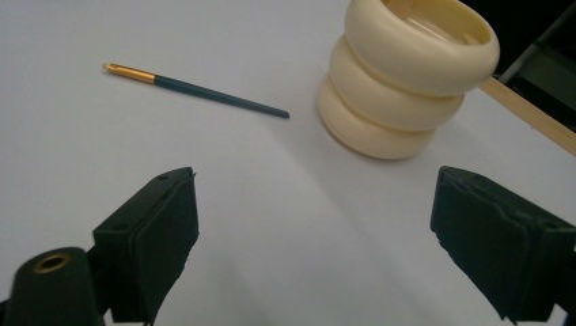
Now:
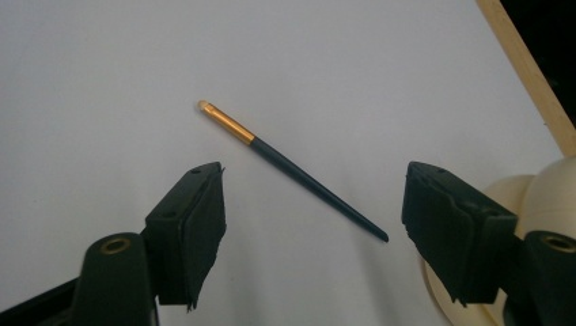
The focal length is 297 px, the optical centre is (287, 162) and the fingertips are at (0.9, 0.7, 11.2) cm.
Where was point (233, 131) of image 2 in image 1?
[136, 75]
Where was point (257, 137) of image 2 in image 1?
[157, 75]
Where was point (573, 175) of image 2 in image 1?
out of view
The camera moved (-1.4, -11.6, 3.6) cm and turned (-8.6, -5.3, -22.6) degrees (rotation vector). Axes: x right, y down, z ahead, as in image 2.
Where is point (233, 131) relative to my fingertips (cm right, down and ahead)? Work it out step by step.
Match in image 1: (136, 75)
Lens distortion: small
Without the rotation = (136, 75) rotated by (8.6, 5.3, 22.6) degrees = (214, -20)
Shift in y = -20 - 131 = -151 px
Pixels from centre = -20 - 162 = -182 px
Depth = (focal length × move down - pixels from centre × move ahead) / shift = (297 × (-11.6) - (-182) × 3.6) / (-151) = (-3445.2 - (-655.2)) / (-151) = -2790 / (-151) = 18.5 cm
Right of the camera = (x - centre x) × depth / focal length = (233 - 287) × 18.5 / 297 = -3.4 cm
Down from the camera = (y - centre y) × depth / focal length = (131 - 162) × 18.5 / 297 = -1.9 cm
Offset = (right, down, depth) - fingertips = (-3.4, -1.9, 18.5) - (0.9, 0.7, 11.2) = (-4.3, -2.6, 7.3) cm
If I closed now, would that point be between the fingertips? no
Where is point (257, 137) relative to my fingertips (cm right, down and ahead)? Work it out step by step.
Match in image 1: (157, 75)
Lens distortion: small
Without the rotation = (157, 75) rotated by (8.6, 5.3, 22.6) degrees = (233, -12)
Shift in y = -12 - 137 = -149 px
Pixels from centre = -12 - 162 = -174 px
Depth = (focal length × move down - pixels from centre × move ahead) / shift = (297 × (-11.6) - (-174) × 3.6) / (-149) = (-3445.2 - (-626.4)) / (-149) = -2818.8 / (-149) = 18.9 cm
Right of the camera = (x - centre x) × depth / focal length = (257 - 287) × 18.9 / 297 = -1.9 cm
Down from the camera = (y - centre y) × depth / focal length = (137 - 162) × 18.9 / 297 = -1.6 cm
Offset = (right, down, depth) - fingertips = (-1.9, -1.6, 18.9) - (0.9, 0.7, 11.2) = (-2.8, -2.3, 7.7) cm
If I closed now, would that point be between the fingertips? no
